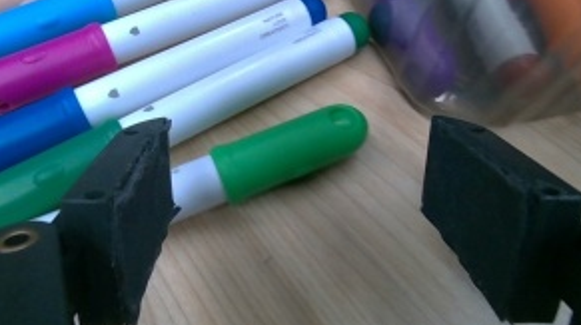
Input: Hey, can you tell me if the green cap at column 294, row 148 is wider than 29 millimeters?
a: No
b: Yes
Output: a
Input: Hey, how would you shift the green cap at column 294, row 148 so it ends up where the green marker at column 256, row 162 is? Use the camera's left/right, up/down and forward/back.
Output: Left by 11 millimeters, down by 4 millimeters, back by 2 millimeters.
